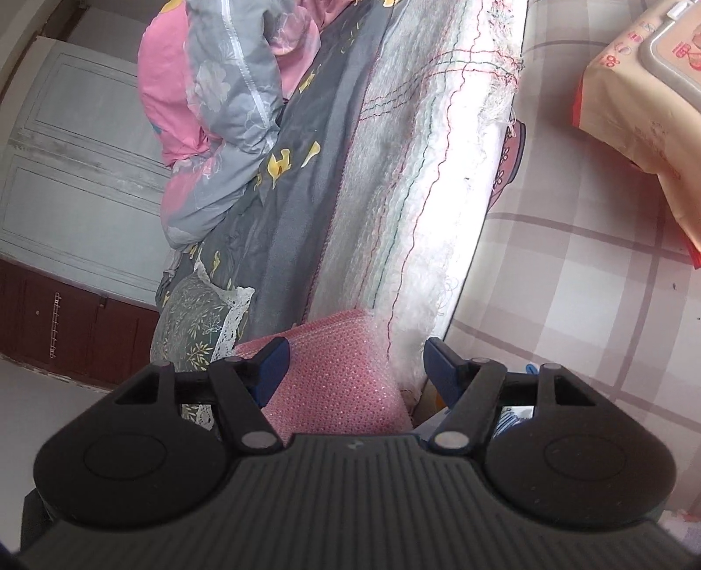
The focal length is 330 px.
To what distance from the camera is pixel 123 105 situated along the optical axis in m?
1.739

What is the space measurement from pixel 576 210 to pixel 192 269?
0.970 m

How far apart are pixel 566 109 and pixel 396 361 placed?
0.192m

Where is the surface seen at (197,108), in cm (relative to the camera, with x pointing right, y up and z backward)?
(-32.7, 33.2, -56.2)

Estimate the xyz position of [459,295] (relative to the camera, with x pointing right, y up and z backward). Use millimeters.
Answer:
(63, -16, -195)

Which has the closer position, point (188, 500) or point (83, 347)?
point (188, 500)

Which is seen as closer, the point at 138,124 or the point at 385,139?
the point at 385,139

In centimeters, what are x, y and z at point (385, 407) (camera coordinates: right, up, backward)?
(1.3, -5.9, -13.2)

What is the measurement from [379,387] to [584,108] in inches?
7.01

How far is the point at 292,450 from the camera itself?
0.053m

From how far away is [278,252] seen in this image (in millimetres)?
326

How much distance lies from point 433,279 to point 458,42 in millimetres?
177

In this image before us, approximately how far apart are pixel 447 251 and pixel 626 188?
0.114 m

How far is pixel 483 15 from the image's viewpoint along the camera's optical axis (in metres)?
0.186

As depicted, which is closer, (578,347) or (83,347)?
(578,347)

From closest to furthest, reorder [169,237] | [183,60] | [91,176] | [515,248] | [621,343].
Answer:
[621,343]
[515,248]
[183,60]
[169,237]
[91,176]

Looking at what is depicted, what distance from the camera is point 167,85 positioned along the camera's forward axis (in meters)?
0.679

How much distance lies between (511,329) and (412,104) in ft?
0.586

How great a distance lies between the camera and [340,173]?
1.018 feet

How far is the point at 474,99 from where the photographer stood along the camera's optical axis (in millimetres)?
181

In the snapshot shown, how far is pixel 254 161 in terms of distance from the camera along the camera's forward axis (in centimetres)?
62.2

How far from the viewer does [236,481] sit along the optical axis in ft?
0.144

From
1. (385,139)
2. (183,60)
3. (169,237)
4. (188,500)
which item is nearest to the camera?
(188,500)
